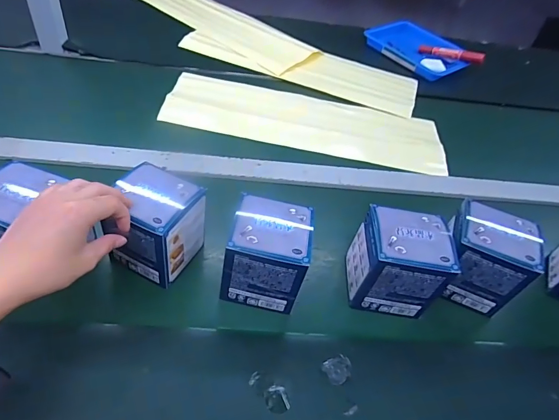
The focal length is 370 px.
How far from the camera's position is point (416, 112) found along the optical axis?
4.218ft

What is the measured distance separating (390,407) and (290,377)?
0.098 metres

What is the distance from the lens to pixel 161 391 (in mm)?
328

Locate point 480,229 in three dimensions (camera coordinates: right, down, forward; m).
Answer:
(0.215, 0.022, 0.425)

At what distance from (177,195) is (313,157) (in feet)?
1.033

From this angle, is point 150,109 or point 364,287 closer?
point 364,287

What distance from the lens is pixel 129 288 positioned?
0.407 m

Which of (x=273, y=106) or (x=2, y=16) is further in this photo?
(x=2, y=16)

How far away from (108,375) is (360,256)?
29.7cm

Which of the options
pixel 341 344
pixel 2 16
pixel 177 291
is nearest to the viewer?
pixel 341 344

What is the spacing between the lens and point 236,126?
0.665 m

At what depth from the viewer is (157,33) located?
81.7 centimetres

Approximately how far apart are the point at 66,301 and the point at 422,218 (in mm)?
390

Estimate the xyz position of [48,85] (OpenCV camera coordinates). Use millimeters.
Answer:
(-416, -224, 651)

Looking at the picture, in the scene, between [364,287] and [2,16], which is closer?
[364,287]

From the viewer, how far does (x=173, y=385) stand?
1.090 ft

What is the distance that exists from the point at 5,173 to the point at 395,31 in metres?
0.981

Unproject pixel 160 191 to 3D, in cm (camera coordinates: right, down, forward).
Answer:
(-12.6, -1.9, 38.4)

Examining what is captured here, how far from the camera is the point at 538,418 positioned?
1.245 feet

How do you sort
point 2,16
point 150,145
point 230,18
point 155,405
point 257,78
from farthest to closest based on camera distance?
point 2,16
point 230,18
point 257,78
point 150,145
point 155,405

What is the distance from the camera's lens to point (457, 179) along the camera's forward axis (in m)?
0.645

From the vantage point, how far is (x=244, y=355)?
397 mm

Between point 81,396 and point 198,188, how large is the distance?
23.4 cm
